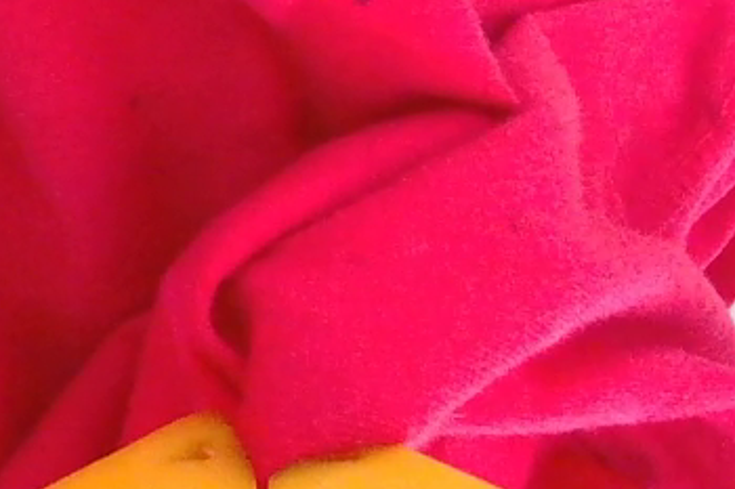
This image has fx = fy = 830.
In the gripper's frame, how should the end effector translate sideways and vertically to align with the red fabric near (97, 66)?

Go 2.6 centimetres left and 2.6 centimetres up.

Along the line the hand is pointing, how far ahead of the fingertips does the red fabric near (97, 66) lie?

Estimated 5.5 centimetres.

